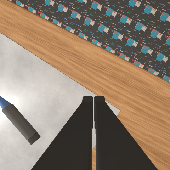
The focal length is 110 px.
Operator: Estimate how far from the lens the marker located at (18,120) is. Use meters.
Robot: 0.195 m
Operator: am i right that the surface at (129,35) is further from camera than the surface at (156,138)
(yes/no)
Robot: yes
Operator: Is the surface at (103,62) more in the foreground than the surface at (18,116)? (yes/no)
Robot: yes
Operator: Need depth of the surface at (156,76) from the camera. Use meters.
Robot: 0.146 m
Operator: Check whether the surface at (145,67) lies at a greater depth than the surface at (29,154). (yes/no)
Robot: yes
